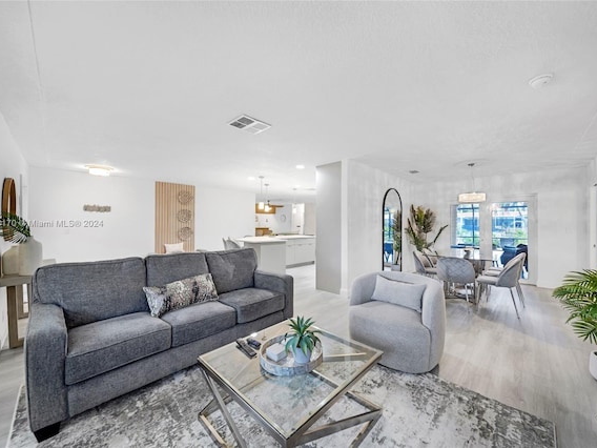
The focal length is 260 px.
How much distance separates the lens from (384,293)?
2702mm

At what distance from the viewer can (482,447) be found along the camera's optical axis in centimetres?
146

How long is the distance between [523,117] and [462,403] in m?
2.82

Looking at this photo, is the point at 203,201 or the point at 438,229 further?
the point at 203,201

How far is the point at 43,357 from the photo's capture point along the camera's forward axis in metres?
1.58

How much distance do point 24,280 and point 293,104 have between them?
10.6 feet

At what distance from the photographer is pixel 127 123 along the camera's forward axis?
3007 mm

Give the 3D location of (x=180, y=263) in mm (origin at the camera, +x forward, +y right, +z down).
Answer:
(2817, -1257, 421)

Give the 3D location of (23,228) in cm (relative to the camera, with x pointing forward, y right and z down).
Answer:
(273, -279, 5)

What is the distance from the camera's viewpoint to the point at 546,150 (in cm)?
387

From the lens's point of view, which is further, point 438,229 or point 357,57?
point 438,229

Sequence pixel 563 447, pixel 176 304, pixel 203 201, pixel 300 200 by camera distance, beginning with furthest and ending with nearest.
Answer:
pixel 300 200
pixel 203 201
pixel 176 304
pixel 563 447

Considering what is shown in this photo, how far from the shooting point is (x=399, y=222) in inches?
251

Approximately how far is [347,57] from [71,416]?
2984 mm

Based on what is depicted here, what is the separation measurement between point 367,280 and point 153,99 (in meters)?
2.73

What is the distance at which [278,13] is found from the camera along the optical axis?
141cm

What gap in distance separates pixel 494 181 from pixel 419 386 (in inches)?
224

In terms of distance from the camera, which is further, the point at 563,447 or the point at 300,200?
the point at 300,200

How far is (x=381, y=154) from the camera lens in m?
4.20

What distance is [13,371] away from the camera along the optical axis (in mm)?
2308

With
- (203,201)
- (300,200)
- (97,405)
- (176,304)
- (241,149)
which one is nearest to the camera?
(97,405)

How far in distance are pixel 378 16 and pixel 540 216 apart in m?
6.13

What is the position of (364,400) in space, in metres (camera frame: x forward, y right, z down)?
(1.80, 0.46, 1.22)
